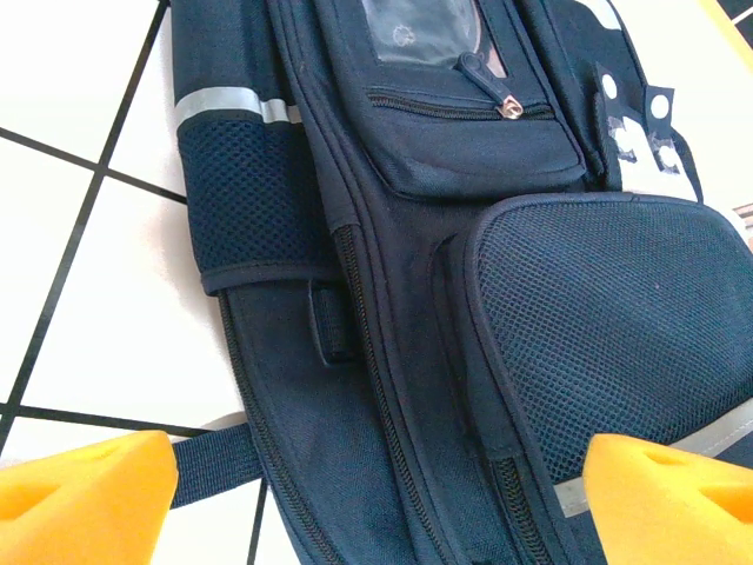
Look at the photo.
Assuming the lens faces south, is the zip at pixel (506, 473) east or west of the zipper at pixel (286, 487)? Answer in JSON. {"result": "west"}
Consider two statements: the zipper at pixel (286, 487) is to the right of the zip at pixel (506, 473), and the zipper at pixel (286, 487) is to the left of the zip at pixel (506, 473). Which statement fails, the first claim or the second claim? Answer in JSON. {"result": "the first claim"}
